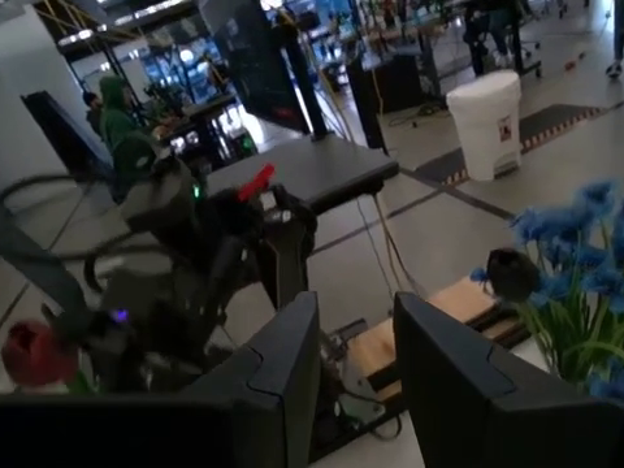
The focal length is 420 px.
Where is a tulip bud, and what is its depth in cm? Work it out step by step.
Location: (514, 273)
Endpoints: (488, 275), (540, 275)
Size in pixels = 540 - 488 = 52 px
Physical size ≈ 3.5 cm
Distance from the camera = focal length * physical size / size in pixels = 420 * 3.5 / 52 = 28.3 cm
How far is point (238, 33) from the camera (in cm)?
96.6
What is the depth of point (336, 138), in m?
1.359
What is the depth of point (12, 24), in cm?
473.4
